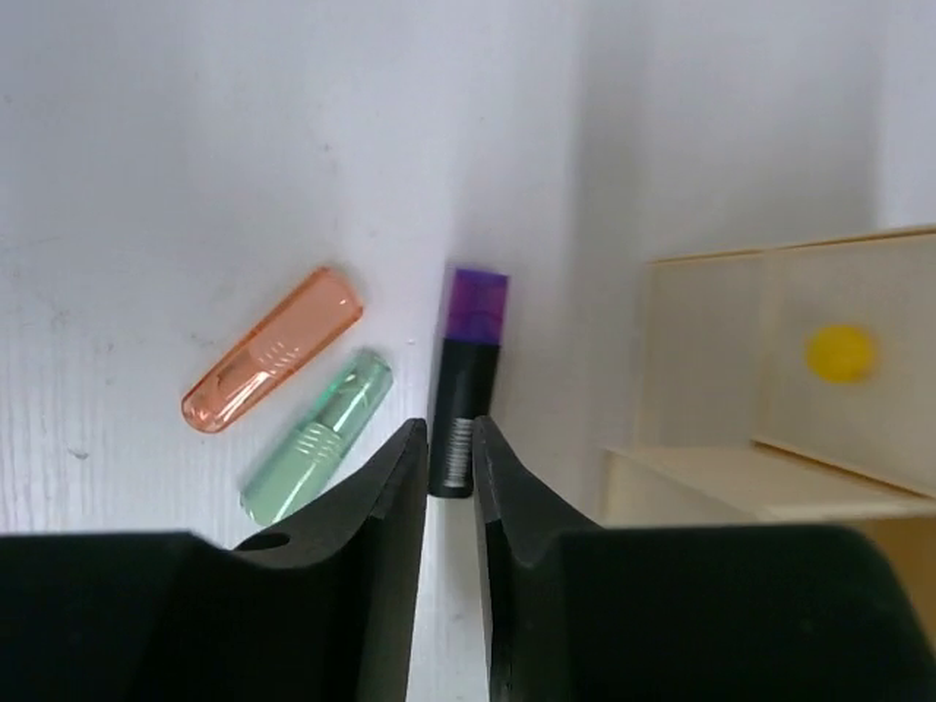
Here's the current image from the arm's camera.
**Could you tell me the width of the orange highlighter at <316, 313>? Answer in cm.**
2.3 centimeters

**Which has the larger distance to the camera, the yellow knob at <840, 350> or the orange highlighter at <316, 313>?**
The orange highlighter

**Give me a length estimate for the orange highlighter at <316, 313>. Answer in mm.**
86 millimeters

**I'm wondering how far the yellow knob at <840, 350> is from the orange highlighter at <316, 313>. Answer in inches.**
7.5 inches

